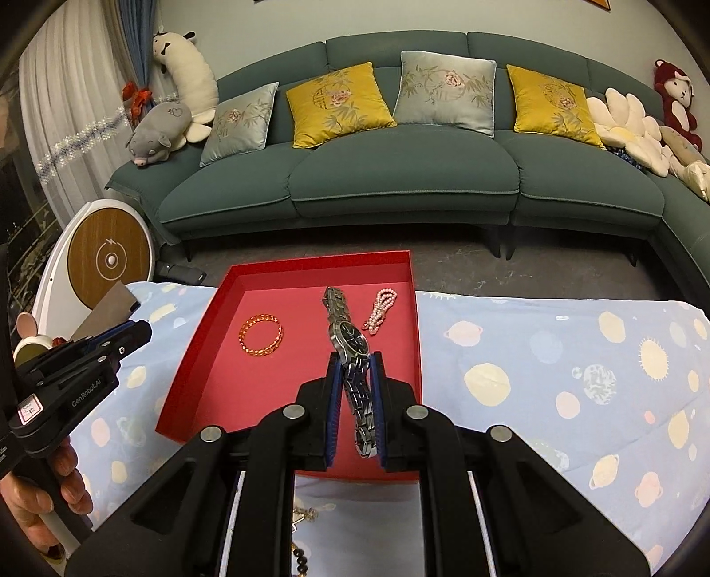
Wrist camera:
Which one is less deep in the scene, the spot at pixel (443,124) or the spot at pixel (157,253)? The spot at pixel (443,124)
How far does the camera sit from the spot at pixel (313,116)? 95.1 cm
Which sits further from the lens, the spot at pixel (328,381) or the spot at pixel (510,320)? The spot at pixel (510,320)
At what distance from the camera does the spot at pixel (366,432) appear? 11.0 cm
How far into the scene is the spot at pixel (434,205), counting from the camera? 73.2 cm
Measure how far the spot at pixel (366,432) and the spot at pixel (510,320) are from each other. 23.3 cm
